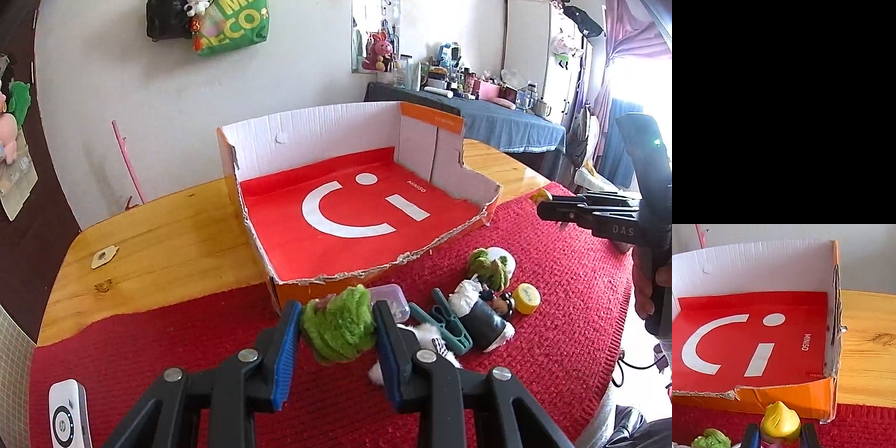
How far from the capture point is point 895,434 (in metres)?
0.182

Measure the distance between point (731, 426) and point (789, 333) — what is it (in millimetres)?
151

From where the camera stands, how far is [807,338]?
30.4cm

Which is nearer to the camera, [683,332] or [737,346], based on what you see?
[737,346]

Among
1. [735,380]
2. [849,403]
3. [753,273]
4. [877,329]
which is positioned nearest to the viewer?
[849,403]

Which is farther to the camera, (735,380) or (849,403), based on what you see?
(735,380)

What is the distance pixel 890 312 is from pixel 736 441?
11.91 inches

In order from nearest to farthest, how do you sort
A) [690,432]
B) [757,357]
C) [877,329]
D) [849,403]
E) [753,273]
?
1. [690,432]
2. [849,403]
3. [757,357]
4. [877,329]
5. [753,273]

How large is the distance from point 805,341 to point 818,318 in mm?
55

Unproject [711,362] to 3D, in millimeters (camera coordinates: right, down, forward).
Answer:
(-89, 31, 284)

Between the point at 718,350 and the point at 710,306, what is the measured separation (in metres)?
0.119

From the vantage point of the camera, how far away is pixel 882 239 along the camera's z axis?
1.118 metres

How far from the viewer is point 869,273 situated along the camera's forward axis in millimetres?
1258

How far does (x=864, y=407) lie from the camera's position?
0.696 ft

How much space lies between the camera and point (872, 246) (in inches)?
45.73

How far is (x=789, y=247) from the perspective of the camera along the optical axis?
326 millimetres

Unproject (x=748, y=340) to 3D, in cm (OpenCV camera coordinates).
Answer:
(-4.7, 0.5, 31.8)

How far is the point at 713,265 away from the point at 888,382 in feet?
0.990

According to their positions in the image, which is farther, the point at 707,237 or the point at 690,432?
the point at 707,237

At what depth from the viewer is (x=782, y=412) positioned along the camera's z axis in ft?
0.367

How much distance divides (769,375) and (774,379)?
0.010m

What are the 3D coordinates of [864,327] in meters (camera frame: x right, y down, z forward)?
(0.115, -0.014, 0.332)

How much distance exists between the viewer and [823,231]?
1192mm
